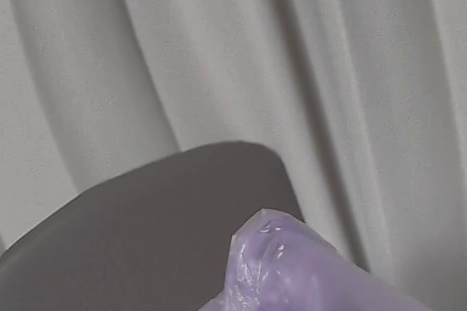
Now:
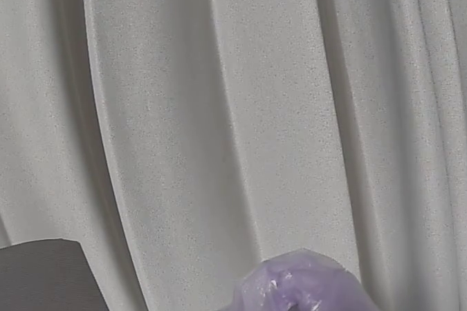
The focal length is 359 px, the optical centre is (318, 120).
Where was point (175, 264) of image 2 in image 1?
[392, 144]
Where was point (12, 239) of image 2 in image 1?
[181, 145]
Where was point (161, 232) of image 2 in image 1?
[381, 108]
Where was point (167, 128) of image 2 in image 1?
out of view
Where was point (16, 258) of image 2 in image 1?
[190, 163]
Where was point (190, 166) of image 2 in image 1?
[405, 38]
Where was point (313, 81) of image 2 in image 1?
out of view
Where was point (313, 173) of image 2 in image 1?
out of view
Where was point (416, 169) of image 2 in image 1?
out of view
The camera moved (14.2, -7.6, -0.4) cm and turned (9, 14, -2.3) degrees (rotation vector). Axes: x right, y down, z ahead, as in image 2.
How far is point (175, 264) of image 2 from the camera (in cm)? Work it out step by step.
In image 1: (392, 144)
Lens distortion: too large to triangulate
Estimated depth ≈ 36.3 cm
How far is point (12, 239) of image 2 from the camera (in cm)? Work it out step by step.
In image 1: (181, 145)
Lens distortion: too large to triangulate
Estimated depth ≈ 39.7 cm
